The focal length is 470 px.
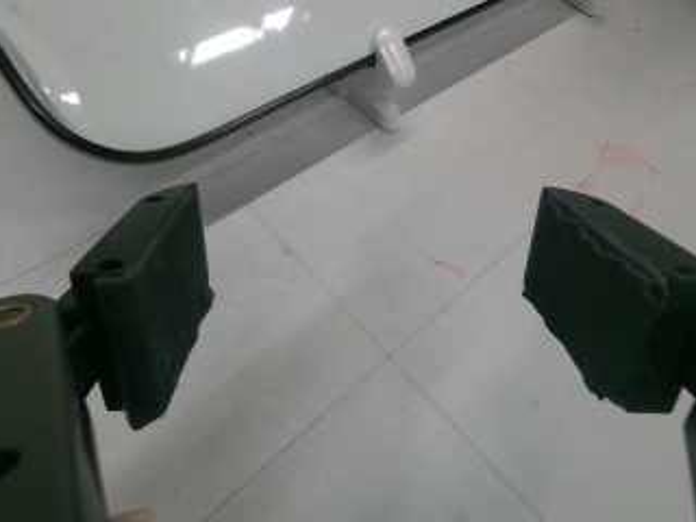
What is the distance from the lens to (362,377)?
141mm

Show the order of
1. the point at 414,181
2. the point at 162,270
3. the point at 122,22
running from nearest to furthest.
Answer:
the point at 162,270 < the point at 122,22 < the point at 414,181

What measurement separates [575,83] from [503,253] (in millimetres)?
121

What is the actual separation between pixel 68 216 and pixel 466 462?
14.8 cm

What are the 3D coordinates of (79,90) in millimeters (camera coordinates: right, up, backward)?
(-72, 46, -123)

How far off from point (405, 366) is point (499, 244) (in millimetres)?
62

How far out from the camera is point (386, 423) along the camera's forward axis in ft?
0.441

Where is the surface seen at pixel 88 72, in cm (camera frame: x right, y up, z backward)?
(-7.0, 5.1, -12.4)

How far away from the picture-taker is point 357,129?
0.646ft

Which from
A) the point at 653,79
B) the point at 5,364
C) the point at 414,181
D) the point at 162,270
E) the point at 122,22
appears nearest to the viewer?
the point at 5,364

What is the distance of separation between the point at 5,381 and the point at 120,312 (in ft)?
0.059

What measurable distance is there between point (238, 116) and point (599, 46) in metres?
0.218

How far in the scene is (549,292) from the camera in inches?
3.88

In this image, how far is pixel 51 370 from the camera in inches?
2.41

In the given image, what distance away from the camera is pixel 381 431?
0.436 feet

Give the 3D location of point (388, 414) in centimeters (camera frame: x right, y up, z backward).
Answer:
(1.2, -4.4, -13.6)

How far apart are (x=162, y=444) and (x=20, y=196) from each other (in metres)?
0.101

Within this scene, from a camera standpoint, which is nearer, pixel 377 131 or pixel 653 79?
pixel 377 131

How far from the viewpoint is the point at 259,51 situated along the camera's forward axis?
5.90 inches

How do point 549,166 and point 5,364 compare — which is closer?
point 5,364

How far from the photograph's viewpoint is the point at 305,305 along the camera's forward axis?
0.150 m

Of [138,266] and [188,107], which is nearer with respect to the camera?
[138,266]

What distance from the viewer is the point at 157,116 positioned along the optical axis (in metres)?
0.134
